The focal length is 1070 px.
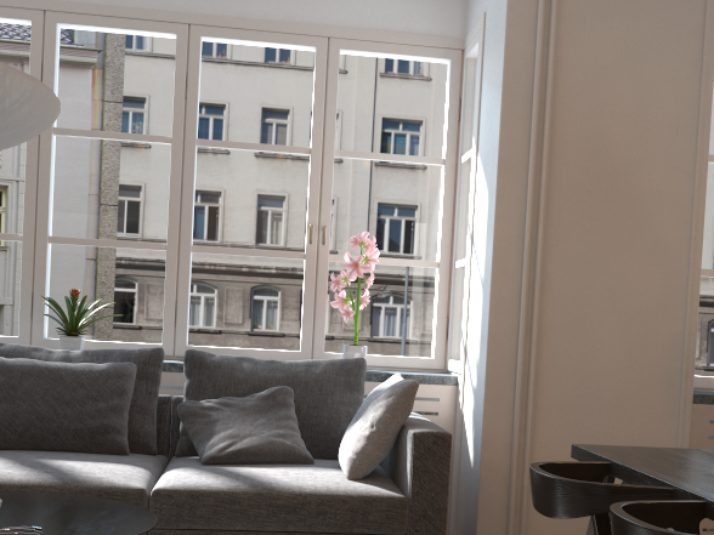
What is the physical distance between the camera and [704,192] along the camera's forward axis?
15.4 feet

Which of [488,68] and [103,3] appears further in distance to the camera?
[103,3]

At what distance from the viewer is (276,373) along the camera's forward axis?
4.83 meters

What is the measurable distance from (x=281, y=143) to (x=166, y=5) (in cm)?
5504

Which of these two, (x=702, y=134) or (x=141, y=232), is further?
(x=141, y=232)

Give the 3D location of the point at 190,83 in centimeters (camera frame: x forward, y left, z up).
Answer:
(548, 82, 91)

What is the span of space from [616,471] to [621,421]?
1.62 metres

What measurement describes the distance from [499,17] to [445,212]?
3.70 ft

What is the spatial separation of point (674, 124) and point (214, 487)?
2523 millimetres

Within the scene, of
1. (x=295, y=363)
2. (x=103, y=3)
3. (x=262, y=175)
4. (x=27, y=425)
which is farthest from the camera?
(x=262, y=175)

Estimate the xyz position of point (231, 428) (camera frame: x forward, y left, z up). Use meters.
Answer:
(4.47, 0.52, -0.67)

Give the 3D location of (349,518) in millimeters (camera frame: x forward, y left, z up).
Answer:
(3930, 30, -932)

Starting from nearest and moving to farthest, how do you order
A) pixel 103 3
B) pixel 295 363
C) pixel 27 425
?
1. pixel 27 425
2. pixel 295 363
3. pixel 103 3

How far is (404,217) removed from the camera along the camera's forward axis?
58.8 metres

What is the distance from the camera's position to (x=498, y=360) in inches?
181

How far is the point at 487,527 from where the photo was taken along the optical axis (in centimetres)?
456

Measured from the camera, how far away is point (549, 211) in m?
4.65

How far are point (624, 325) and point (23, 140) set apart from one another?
8.65ft

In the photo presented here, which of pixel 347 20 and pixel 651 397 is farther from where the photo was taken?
pixel 347 20

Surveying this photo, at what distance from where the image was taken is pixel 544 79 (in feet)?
15.3

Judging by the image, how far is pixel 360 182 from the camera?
5938 cm

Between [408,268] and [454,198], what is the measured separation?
52.9 meters

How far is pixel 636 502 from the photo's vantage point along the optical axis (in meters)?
2.38
